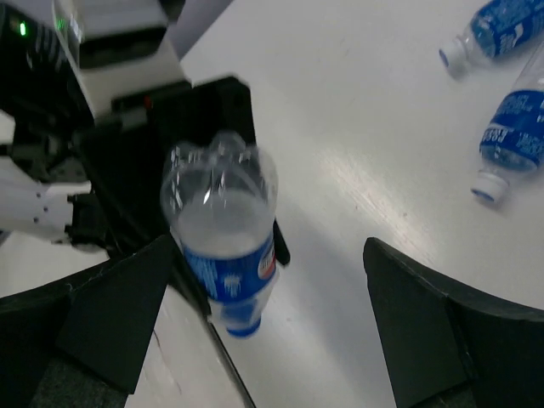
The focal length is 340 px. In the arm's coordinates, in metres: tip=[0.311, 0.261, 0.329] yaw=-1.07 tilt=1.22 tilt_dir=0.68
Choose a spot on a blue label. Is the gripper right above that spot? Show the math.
Blue label: at (514, 129)
Going straight down, the gripper lands at: (385, 285)
Offset right in the image ≈ 0.152 m
Offset up in the image ≈ 0.147 m
Image right, in the arm's axes = (cos(yaw), sin(yaw)) = (cos(-1.07), sin(-1.07)) = (0.480, -0.877)
Image up, in the arm's axes = (-sin(yaw), cos(yaw)) = (0.877, 0.480)
Move = offset right × image right + offset up × image up = 0.152 × (0.480, -0.877) + 0.147 × (0.877, 0.480) = (0.202, -0.063) m
Target = tip + move = (0.311, 0.261) + (0.202, -0.063) = (0.513, 0.198) m
Length of the move = √(0.202² + (-0.063)²) = 0.212 m
Lined up (within 0.02 m)? 0.212 ≥ 0.02, so no
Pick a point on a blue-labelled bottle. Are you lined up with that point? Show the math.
Blue-labelled bottle: at (503, 25)
Going straight down, the gripper lands at: (385, 285)
Offset right in the image ≈ 0.164 m
Offset up in the image ≈ 0.275 m
Image right, in the arm's axes = (cos(yaw), sin(yaw)) = (cos(-1.07), sin(-1.07)) = (0.480, -0.877)
Image up, in the arm's axes = (-sin(yaw), cos(yaw)) = (0.877, 0.480)
Move = offset right × image right + offset up × image up = 0.164 × (0.480, -0.877) + 0.275 × (0.877, 0.480) = (0.320, -0.012) m
Target = tip + move = (0.311, 0.261) + (0.320, -0.012) = (0.631, 0.249) m
Length of the move = √(0.320² + (-0.012)²) = 0.320 m
Lined up (within 0.02 m)? 0.320 ≥ 0.02, so no
